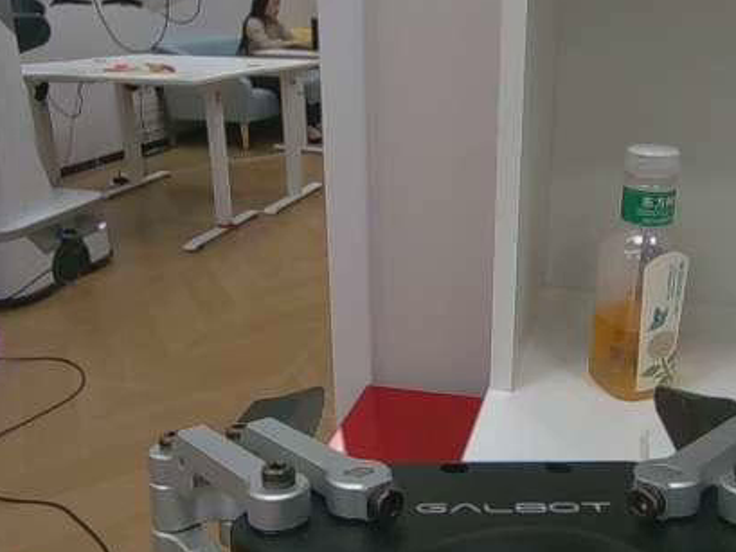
In terms of distance to the camera, between pixel <38, 365> and the green-capped bottle at <641, 272> the larger belongs to pixel <38, 365>.
In terms of distance to the camera, between pixel <614, 243> and pixel <371, 489> the larger belongs to pixel <614, 243>.
In terms of distance to the camera, between pixel <663, 306> and pixel <270, 337> the larger belongs to pixel <270, 337>.
In terms of distance to the camera, between pixel <281, 250> and pixel <236, 148> the larger belongs to pixel <236, 148>.
A straight line from pixel <281, 250> to the green-capped bottle at <641, 272> would be 2.7 meters long.
The distance from pixel <614, 243> to pixel <371, 489> is 0.4 meters.
The direct distance between pixel <270, 337> and pixel <663, 306> works out to 1.9 meters.
